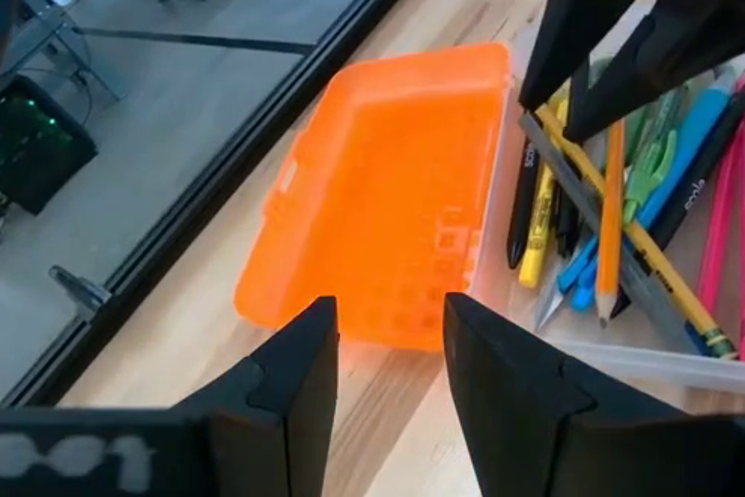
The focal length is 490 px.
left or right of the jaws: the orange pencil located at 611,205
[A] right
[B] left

A

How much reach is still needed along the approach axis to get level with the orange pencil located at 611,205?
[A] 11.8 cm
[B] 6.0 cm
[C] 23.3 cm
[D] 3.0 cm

A

